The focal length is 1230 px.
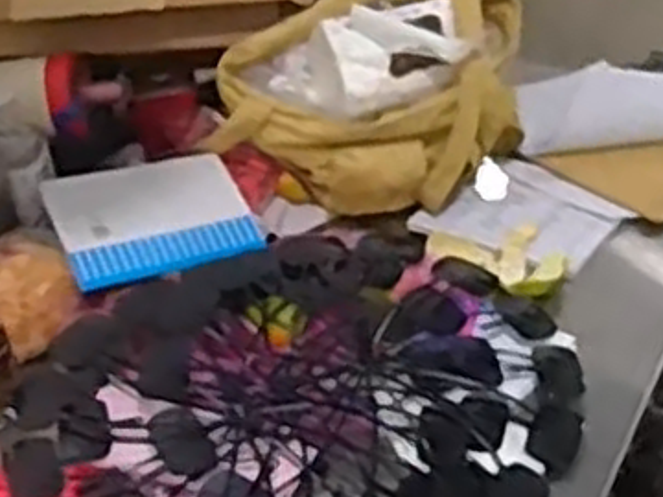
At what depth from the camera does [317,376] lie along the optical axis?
933 millimetres

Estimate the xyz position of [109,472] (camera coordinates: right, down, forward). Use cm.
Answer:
(-15.8, 15.9, 88.2)

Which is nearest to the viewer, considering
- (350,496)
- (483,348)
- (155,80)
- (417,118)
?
(350,496)

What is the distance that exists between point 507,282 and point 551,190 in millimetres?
157

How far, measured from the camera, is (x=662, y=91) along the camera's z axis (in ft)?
3.923

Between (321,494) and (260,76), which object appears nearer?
(321,494)

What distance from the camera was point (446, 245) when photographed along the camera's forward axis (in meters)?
1.082

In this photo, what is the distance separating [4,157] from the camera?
106.4cm

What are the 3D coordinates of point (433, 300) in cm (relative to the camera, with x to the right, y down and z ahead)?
(8.4, 4.3, 100.5)

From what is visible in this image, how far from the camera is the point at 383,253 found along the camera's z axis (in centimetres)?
103.1

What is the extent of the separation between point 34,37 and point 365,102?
31.9 centimetres

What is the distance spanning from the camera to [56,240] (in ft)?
3.508

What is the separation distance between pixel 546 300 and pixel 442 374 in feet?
0.457

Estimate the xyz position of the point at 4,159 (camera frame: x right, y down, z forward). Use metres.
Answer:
(-0.278, -0.076, 1.064)

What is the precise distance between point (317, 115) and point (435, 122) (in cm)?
10.6

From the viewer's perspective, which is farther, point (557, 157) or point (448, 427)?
point (557, 157)

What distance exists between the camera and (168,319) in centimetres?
99.3

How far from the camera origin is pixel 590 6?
214.2cm

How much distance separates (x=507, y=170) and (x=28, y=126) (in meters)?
0.442

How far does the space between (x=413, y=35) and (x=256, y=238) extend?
0.753 ft

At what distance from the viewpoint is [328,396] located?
91.7 cm

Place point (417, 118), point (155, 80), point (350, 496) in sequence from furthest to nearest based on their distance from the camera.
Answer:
point (155, 80), point (417, 118), point (350, 496)

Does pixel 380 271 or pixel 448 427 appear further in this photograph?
pixel 380 271
